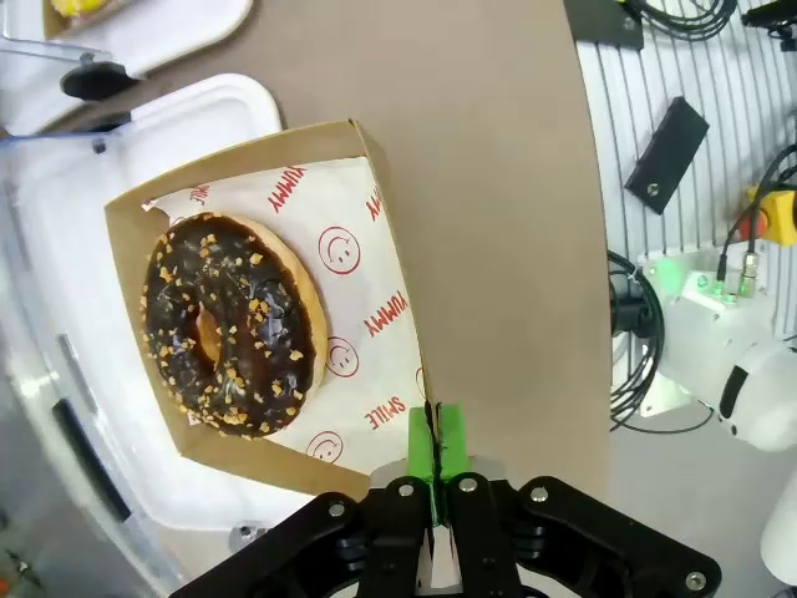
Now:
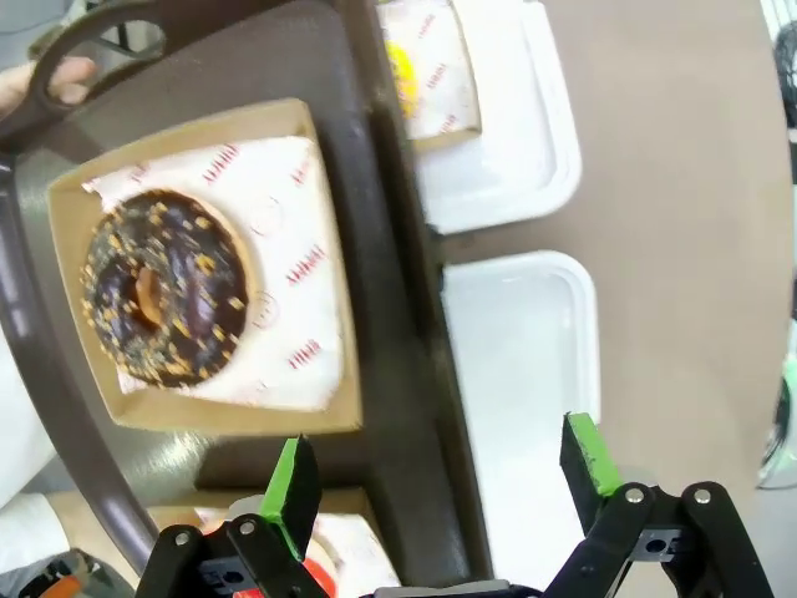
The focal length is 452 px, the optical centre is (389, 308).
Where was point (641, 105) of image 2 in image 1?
out of view
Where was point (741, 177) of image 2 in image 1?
out of view
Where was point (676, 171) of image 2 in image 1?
out of view
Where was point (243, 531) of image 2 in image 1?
on the gripper
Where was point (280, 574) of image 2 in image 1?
on the gripper
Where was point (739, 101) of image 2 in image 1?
out of view
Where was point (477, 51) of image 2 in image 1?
out of view
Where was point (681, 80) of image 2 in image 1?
out of view
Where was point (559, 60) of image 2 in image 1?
out of view
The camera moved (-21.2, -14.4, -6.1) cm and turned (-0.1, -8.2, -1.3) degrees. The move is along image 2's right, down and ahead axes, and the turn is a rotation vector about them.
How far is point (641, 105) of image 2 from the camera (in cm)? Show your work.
In image 1: out of view, so can't triangulate
Estimated depth ≈ 34.8 cm
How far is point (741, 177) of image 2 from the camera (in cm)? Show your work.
In image 1: out of view, so can't triangulate
Estimated depth ≈ 35.3 cm
